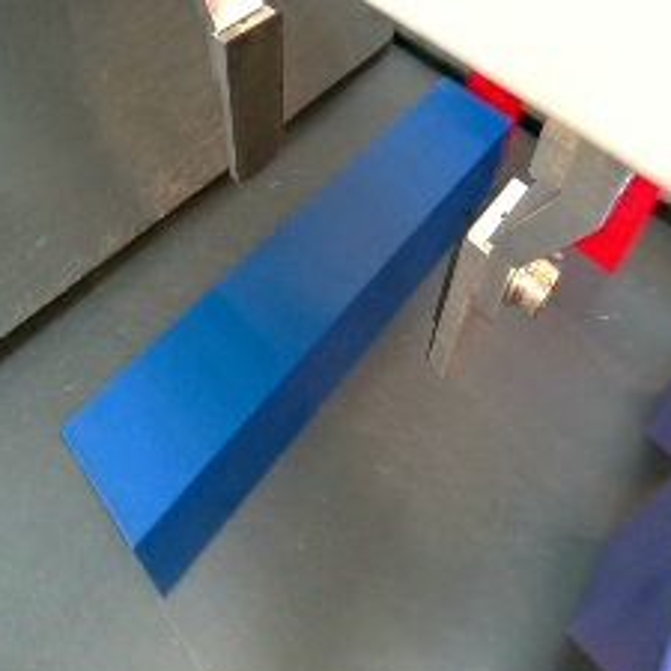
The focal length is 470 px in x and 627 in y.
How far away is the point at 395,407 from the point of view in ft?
0.599

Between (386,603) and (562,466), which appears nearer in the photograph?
(386,603)

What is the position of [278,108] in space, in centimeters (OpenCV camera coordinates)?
(-1.9, -5.7, 15.5)

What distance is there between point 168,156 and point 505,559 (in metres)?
0.184

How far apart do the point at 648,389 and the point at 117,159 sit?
23.3 centimetres

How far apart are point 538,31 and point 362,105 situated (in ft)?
0.728

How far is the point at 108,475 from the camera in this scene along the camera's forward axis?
12.3cm

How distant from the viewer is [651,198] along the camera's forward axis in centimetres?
19.9

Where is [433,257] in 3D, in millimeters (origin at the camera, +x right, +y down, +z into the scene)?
(44, -26, 213)

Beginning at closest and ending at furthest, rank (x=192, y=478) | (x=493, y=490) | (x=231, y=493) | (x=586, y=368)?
(x=192, y=478), (x=231, y=493), (x=493, y=490), (x=586, y=368)

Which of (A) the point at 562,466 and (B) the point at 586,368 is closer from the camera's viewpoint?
(A) the point at 562,466

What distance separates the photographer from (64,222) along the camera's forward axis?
0.599 feet

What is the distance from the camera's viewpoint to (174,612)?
0.467 feet

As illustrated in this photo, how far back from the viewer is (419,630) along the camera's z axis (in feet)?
0.480

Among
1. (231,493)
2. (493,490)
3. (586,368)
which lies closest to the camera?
(231,493)

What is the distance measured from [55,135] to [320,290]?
119mm

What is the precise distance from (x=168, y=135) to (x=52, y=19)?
5.4 centimetres

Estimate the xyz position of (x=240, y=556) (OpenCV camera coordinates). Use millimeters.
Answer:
(-31, 54, 152)

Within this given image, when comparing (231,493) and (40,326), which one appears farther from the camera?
(40,326)

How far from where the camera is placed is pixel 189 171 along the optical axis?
21.5cm

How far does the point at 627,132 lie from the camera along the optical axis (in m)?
0.063

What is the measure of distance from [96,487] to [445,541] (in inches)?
4.35

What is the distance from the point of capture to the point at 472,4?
67 millimetres
